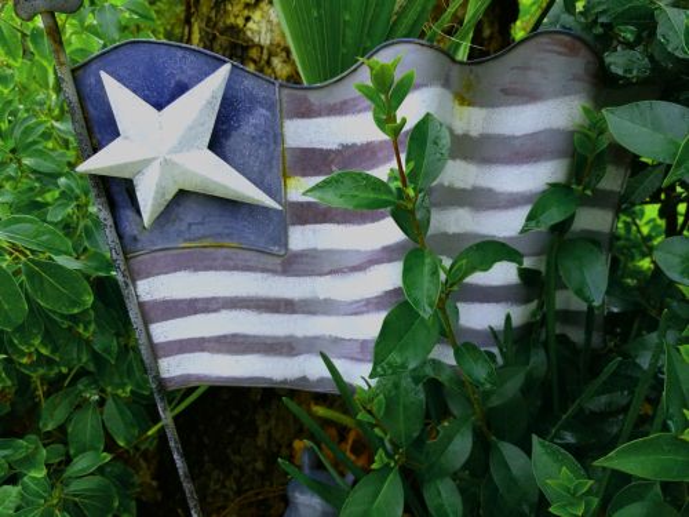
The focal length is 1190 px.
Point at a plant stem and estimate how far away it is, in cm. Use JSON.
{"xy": [551, 320], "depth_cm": 79.8}
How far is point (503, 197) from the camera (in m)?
0.796
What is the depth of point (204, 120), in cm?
74.7
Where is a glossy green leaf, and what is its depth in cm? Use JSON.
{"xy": [353, 192], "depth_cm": 67.4}
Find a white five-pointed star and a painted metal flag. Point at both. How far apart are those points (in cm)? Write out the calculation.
White five-pointed star: at (171, 148), depth ~ 74.3 cm
Painted metal flag: at (306, 252), depth ~ 80.2 cm
Offset across the image ~ 10.5 cm
Depth offset = 80.2 - 74.3 = 5.9 cm
Distance = sqrt(offset across the image**2 + depth offset**2) = sqrt(10.5**2 + 5.9**2) = 12.0 cm
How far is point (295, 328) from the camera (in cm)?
82.7
